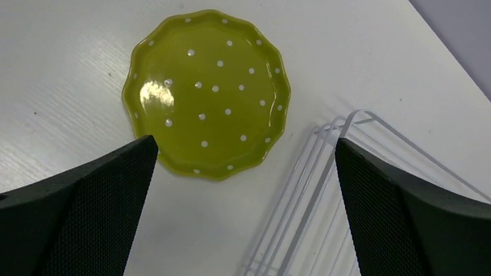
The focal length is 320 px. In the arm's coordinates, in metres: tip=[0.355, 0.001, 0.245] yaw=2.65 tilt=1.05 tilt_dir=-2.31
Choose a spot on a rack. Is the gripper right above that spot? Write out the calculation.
Rack: at (301, 256)
Where the gripper would land: (173, 140)
Error right in the picture ≈ 0.172 m
Error up in the picture ≈ -0.150 m
Picture right, in the arm's axes = (cos(yaw), sin(yaw)) = (cos(2.65), sin(2.65)) = (-0.882, 0.472)
Picture up, in the arm's axes = (-sin(yaw), cos(yaw)) = (-0.472, -0.882)
Move = error right × picture right + error up × picture up = 0.172 × (-0.882, 0.472) + (-0.150) × (-0.472, -0.882) = (-0.081, 0.213) m
New position = tip + move = (0.355, 0.001) + (-0.081, 0.213) = (0.274, 0.214) m
Length of the move = √((-0.081)² + 0.213²) = 0.228 m
Lined up (within 0.02 m)? 0.228 ≥ 0.02, so no
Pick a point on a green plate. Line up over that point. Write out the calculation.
Green plate: at (206, 89)
Where the gripper would land: (173, 140)
Error right in the picture ≈ 0.036 m
Error up in the picture ≈ 0.060 m
Picture right, in the arm's axes = (cos(yaw), sin(yaw)) = (cos(2.65), sin(2.65)) = (-0.882, 0.472)
Picture up, in the arm's axes = (-sin(yaw), cos(yaw)) = (-0.472, -0.882)
Move = error right × picture right + error up × picture up = 0.036 × (-0.882, 0.472) + 0.060 × (-0.472, -0.882) = (-0.060, -0.036) m
New position = tip + move = (0.355, 0.001) + (-0.060, -0.036) = (0.295, -0.035) m
Length of the move = √((-0.060)² + (-0.036)²) = 0.070 m
Lined up already (within 0.02 m)? 0.070 ≥ 0.02, so no
